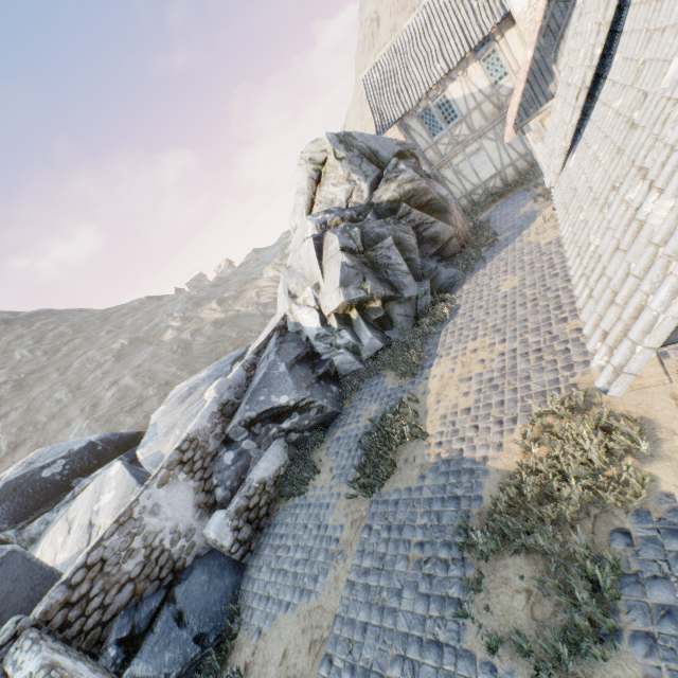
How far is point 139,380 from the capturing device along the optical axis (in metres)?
43.6

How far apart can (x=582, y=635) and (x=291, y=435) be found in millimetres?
7931

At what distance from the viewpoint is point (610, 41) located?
406 centimetres

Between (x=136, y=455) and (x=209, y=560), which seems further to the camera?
(x=136, y=455)

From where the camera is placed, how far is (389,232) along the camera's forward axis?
1268 centimetres

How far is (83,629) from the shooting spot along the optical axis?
6.44 m

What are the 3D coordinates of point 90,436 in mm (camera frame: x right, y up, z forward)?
(-11485, -4530, 15672)

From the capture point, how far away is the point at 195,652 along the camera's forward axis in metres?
6.54

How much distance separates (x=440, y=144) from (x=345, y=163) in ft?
19.0

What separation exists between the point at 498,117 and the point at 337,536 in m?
17.4

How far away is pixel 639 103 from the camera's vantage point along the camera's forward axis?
2.75 m

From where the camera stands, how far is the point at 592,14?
15.8 ft

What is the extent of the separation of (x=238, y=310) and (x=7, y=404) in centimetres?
3930

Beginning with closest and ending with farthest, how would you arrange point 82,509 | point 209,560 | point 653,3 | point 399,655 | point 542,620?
point 653,3 < point 542,620 < point 399,655 < point 209,560 < point 82,509

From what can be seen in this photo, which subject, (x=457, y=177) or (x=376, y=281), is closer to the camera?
(x=376, y=281)

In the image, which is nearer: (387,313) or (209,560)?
(209,560)

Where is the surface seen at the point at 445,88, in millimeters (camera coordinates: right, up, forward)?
(4686, 11028, 14922)

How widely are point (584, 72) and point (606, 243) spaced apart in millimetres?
3080

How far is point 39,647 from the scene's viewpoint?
5.13 meters

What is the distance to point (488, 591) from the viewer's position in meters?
4.35

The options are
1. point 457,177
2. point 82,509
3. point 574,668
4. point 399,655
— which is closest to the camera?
point 574,668

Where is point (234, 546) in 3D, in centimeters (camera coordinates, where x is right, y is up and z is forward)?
(-252, -501, 820)

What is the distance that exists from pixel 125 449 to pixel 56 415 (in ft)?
134
